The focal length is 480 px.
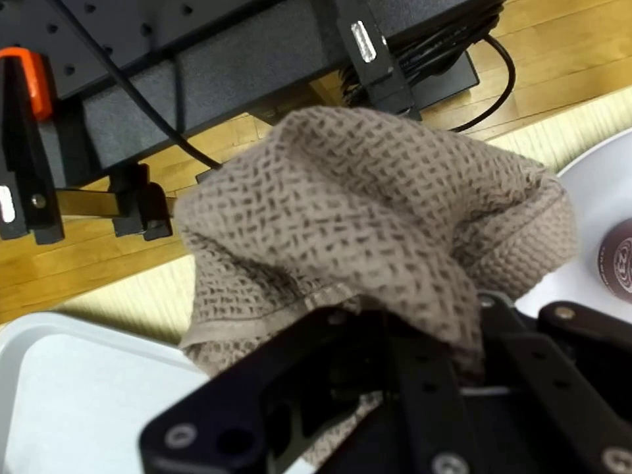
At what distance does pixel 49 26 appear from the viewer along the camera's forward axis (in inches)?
10.83

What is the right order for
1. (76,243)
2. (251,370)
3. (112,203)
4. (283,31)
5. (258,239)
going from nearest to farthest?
1. (251,370)
2. (258,239)
3. (283,31)
4. (112,203)
5. (76,243)

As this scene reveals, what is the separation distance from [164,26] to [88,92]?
6.1 centimetres

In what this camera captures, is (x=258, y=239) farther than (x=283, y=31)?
No

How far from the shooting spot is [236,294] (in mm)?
148

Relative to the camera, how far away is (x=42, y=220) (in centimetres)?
26.0

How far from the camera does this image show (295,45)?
26.2cm

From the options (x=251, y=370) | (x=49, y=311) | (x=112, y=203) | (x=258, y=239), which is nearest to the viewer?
(x=251, y=370)

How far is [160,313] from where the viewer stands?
1.196ft

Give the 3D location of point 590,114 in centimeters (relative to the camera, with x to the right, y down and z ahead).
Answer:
(17.4, -7.8, 29.9)

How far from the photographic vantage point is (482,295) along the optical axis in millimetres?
132

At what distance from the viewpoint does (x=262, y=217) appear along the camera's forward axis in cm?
13.0

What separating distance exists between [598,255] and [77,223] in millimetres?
1174

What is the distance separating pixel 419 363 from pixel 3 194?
9.49 inches

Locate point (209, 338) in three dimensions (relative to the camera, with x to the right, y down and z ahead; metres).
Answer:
(-0.033, 0.031, 0.151)

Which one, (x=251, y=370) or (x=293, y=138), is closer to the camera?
(x=251, y=370)

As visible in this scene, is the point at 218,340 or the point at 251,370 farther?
the point at 218,340

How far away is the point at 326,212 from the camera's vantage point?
12.4 centimetres

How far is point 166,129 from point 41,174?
7.0 centimetres

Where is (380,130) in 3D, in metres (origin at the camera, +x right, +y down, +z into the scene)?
(0.019, -0.031, 0.139)

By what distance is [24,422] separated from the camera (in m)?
0.389

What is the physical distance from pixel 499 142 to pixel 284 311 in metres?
0.228

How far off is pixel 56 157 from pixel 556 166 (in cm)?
31.1
